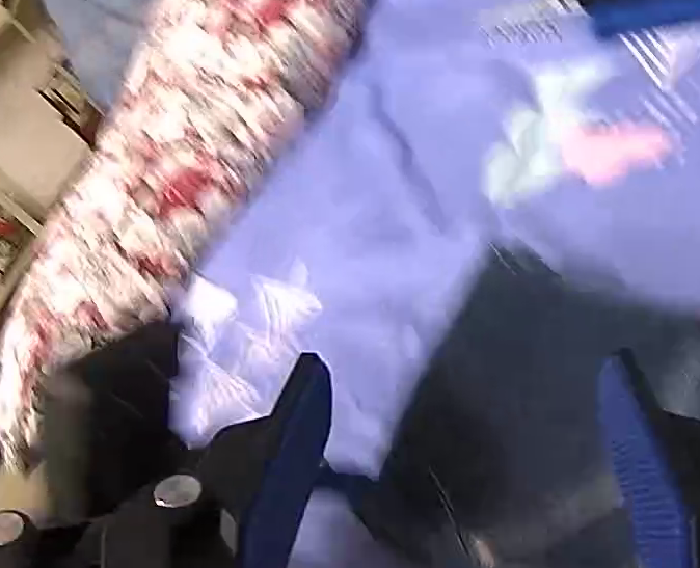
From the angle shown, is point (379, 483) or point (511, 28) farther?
point (511, 28)

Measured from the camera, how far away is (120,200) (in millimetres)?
833

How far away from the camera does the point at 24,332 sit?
0.83 metres

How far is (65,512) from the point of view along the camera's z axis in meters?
0.26

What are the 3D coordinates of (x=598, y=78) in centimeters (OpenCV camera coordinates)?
(21.0, -17.5, 49.6)

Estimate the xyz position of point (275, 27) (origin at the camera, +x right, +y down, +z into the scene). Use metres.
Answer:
(-0.113, -0.350, 0.836)

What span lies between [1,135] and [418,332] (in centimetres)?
244.3

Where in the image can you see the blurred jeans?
(583, 418)

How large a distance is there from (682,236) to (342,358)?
0.29 meters

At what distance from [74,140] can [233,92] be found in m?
1.98

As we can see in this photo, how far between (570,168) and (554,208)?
0.04 metres

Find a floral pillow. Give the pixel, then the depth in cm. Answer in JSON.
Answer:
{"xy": [188, 150], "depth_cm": 82.3}

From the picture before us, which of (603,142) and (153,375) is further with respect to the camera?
(603,142)

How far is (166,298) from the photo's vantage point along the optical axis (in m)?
0.81

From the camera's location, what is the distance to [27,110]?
92.89 inches

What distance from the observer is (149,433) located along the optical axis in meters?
0.26

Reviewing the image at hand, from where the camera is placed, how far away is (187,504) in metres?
0.08

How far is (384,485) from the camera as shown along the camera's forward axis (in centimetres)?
37.5
